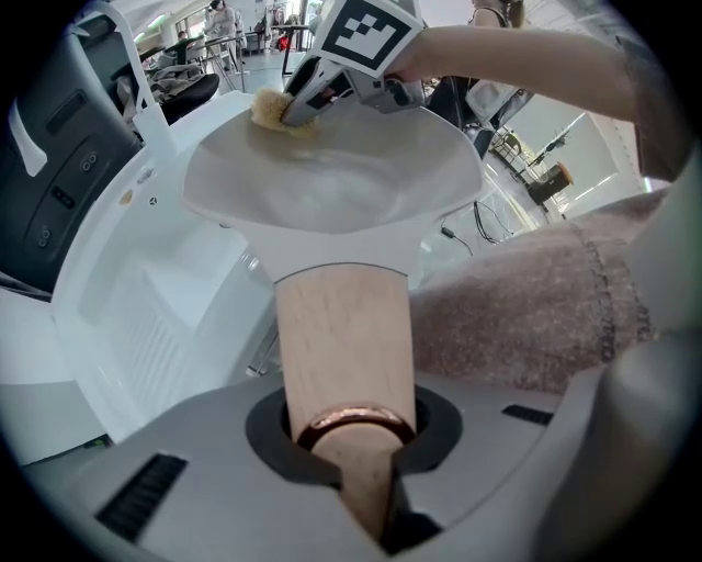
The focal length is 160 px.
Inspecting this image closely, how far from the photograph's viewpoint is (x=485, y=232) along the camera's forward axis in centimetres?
152.4

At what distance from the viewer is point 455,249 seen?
1333mm

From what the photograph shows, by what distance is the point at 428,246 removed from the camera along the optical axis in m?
1.25

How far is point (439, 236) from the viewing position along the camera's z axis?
131.7 centimetres
